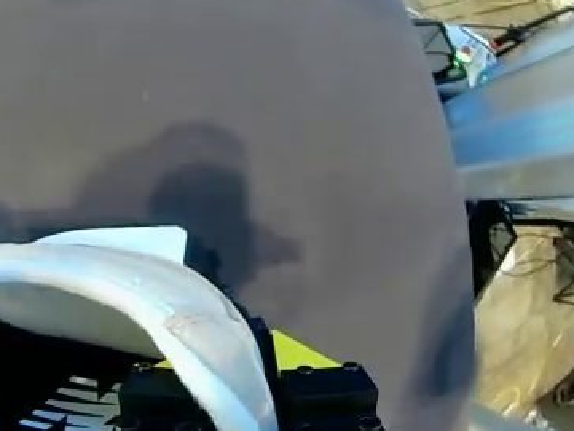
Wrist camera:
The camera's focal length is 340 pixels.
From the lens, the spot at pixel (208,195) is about 22 centimeters away.
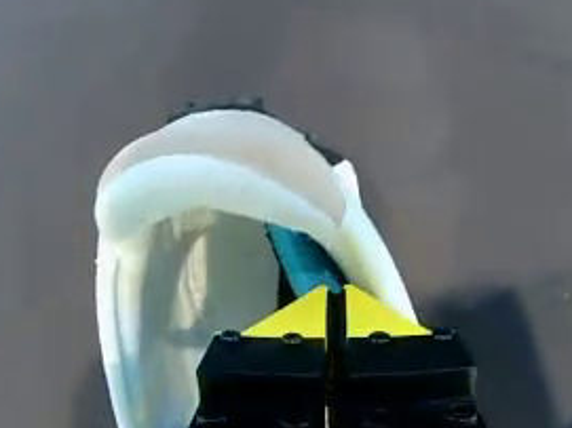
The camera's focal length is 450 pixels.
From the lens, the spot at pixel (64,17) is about 21 centimeters away.
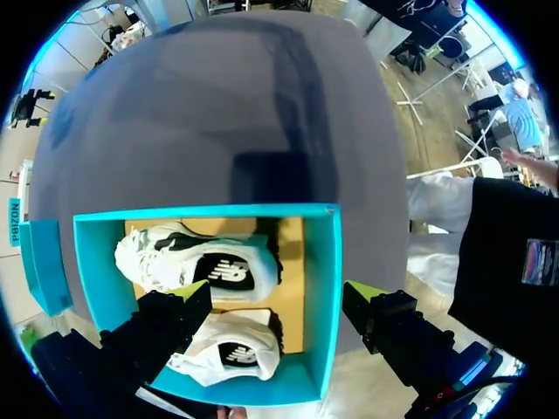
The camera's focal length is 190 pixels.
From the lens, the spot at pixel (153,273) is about 20 centimeters away.
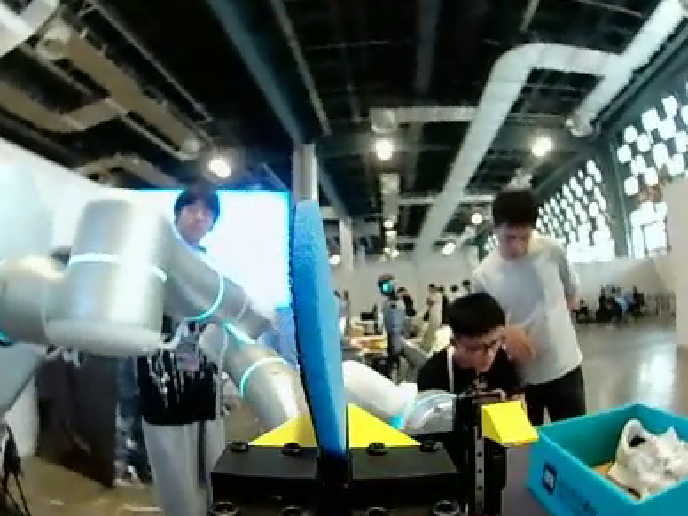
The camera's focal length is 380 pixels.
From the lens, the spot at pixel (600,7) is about 342 centimeters away.
